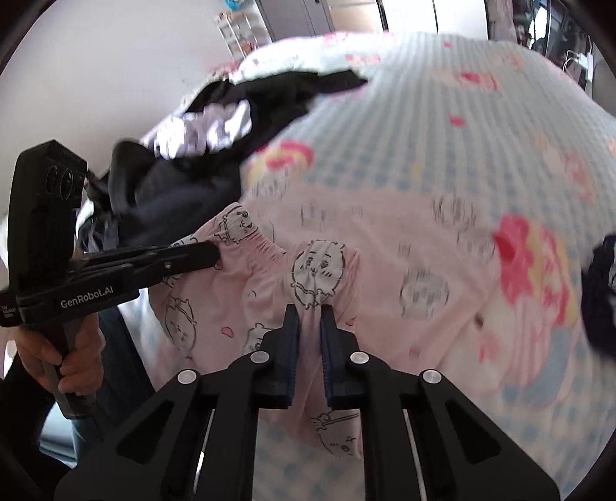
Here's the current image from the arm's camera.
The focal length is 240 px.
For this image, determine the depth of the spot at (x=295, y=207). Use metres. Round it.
Approx. 0.27 m

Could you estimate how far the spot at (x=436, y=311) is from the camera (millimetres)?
Approx. 168 mm

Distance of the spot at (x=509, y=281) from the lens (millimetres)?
Approx. 159 mm

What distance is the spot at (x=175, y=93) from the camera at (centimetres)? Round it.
Approx. 165 cm

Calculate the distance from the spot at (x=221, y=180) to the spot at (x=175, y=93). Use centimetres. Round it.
Approx. 226 cm

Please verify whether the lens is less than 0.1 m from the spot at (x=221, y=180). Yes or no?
No

